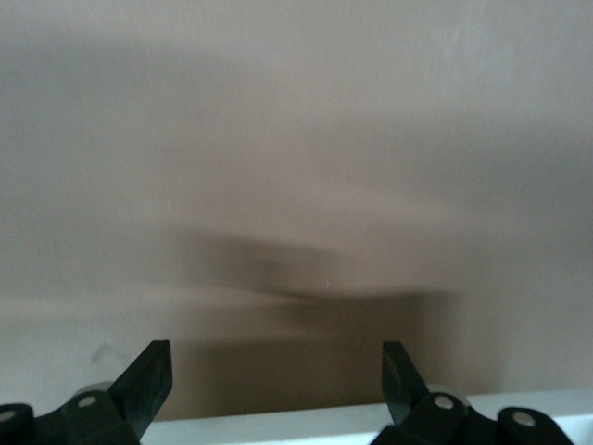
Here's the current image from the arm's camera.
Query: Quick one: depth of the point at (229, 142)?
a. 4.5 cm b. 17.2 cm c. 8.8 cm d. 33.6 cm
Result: b
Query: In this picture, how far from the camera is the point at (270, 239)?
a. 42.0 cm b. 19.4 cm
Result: b
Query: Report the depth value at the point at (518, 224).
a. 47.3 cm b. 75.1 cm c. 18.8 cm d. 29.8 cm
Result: c
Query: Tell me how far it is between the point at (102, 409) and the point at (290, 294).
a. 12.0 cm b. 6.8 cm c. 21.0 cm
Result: a
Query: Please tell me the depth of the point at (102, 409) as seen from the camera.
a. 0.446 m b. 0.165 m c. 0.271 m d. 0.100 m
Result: d
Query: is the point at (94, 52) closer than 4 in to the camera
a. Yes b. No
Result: b
